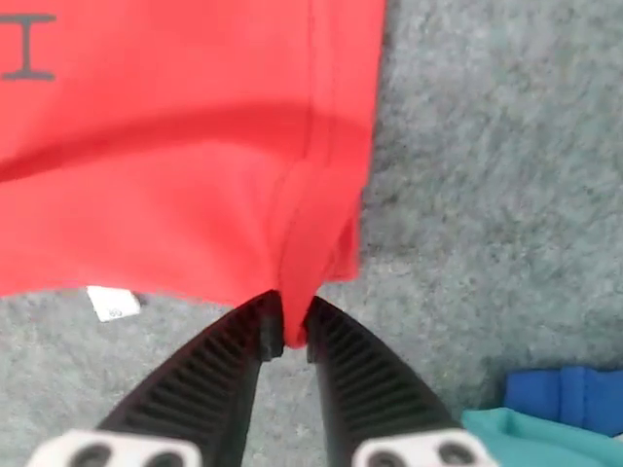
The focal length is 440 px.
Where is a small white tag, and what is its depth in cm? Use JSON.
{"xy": [112, 305], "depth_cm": 15.2}
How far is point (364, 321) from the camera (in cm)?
15.1
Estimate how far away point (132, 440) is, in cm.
7.3
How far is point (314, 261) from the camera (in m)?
0.13
